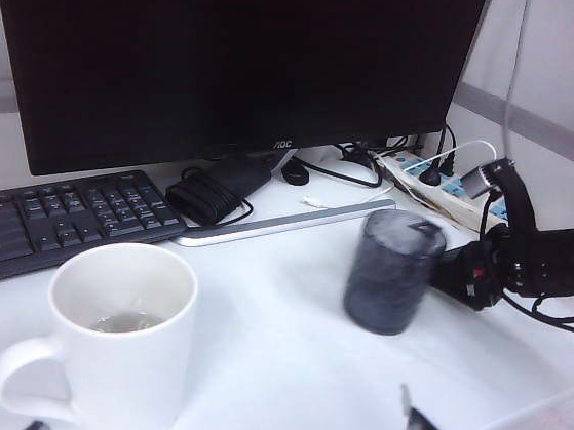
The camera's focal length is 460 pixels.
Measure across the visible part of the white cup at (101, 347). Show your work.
Real size ≈ 12.3 cm
Edge pixels: (72, 422), (142, 245)
Size in pixels = sqrt((142 - 72)^2 + (422 - 245)^2) = 190 px
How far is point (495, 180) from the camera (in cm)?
42.7
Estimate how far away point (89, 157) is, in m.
0.452
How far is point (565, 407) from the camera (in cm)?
42.0
